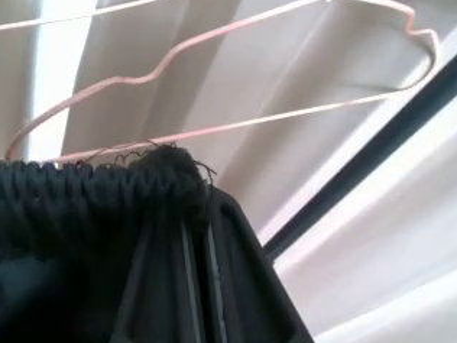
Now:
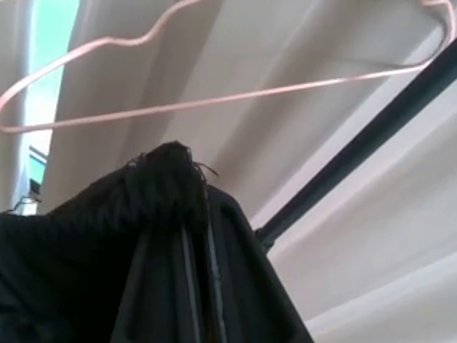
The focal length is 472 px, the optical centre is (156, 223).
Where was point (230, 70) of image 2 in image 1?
[232, 95]
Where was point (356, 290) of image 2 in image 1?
[358, 309]
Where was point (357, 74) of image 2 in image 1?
[353, 98]
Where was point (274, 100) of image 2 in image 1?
[273, 126]
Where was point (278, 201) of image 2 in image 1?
[279, 221]
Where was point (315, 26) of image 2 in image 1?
[313, 54]
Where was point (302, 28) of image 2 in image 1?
[301, 55]
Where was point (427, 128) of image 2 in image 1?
[423, 150]
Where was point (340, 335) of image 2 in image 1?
out of view
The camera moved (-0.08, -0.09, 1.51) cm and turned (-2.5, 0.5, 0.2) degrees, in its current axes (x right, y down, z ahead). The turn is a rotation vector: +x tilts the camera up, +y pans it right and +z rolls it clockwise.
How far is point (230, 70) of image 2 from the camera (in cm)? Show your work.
Same point in image 1: (232, 95)
Lens distortion: small
Without the rotation = (232, 95) rotated by (2.5, -0.5, -0.2) degrees = (228, 73)
Disparity in y = 73 − 70 = 3 px, too small to triangulate
Depth ≈ 60.5 cm
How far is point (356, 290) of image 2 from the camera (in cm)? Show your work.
Same point in image 1: (358, 309)
Lens distortion: small
Without the rotation = (358, 309) rotated by (2.5, -0.5, -0.2) degrees = (352, 287)
Disparity in x = 352 − 356 = -4 px, too small to triangulate
Depth ≈ 79.5 cm
